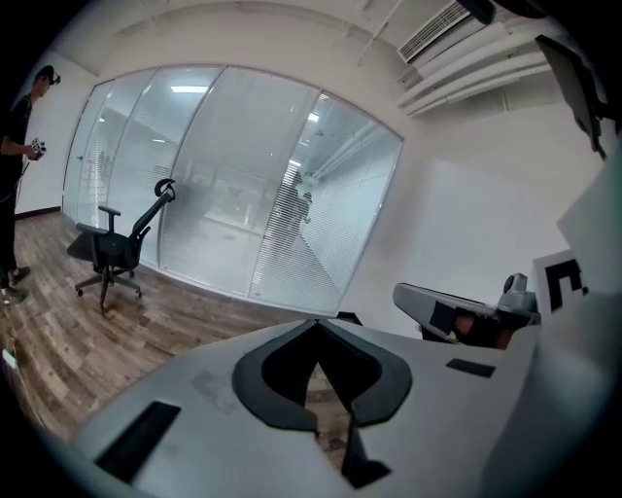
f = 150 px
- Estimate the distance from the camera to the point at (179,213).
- 1.14 m.
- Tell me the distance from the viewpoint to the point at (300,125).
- 1.17 m.
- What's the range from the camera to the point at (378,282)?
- 1.67 m.
